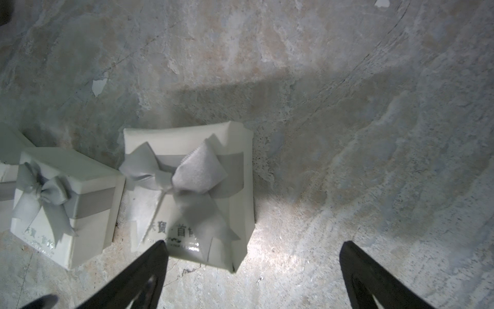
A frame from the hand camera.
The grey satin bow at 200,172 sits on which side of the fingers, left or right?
Pretty sure it's left.
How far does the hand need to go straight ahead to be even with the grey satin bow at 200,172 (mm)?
11 mm in the pointing direction.
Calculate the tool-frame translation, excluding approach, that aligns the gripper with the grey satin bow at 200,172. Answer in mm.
You'd move 26 mm left and 41 mm up.
